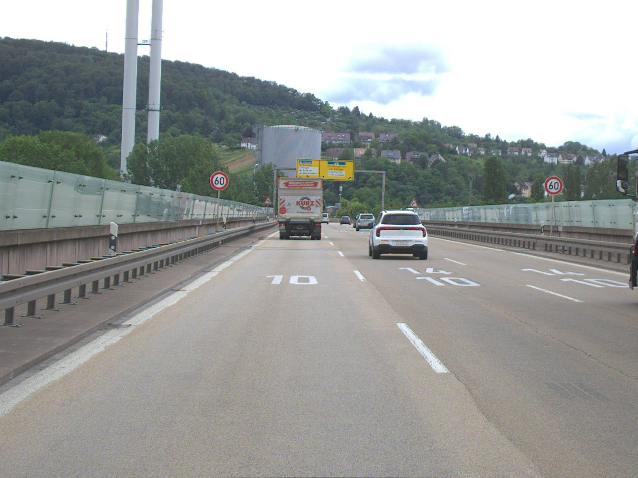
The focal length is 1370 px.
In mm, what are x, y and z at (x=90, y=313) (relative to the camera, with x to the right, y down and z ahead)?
(-3230, 1047, 19289)

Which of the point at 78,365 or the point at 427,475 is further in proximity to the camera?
the point at 78,365

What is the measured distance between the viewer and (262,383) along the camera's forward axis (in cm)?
1237

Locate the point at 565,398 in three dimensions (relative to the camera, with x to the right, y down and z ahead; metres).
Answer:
(2.08, 1.35, 11.57)

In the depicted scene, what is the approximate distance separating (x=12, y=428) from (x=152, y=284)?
18.2 metres

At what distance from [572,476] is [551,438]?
133 cm

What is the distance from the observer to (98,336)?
16.6m

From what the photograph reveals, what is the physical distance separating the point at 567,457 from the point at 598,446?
0.58 metres

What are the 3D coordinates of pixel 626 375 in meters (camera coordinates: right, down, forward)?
(2.99, 1.32, 13.28)

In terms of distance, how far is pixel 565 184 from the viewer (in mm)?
54469

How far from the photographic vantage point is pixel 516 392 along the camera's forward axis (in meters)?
11.9

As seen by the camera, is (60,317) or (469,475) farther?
(60,317)

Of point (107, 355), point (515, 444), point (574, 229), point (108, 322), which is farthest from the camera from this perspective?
point (574, 229)

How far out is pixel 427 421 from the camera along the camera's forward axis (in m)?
10.2

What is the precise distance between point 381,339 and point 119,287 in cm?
873

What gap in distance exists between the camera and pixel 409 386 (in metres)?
12.2

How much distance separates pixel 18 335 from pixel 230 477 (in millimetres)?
8074

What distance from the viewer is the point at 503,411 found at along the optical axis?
10.7m

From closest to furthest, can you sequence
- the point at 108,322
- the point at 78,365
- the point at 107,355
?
the point at 78,365
the point at 107,355
the point at 108,322

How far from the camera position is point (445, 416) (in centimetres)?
1045

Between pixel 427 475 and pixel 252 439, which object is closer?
pixel 427 475

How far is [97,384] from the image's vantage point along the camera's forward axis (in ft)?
39.7

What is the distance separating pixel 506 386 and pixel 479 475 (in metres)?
4.21
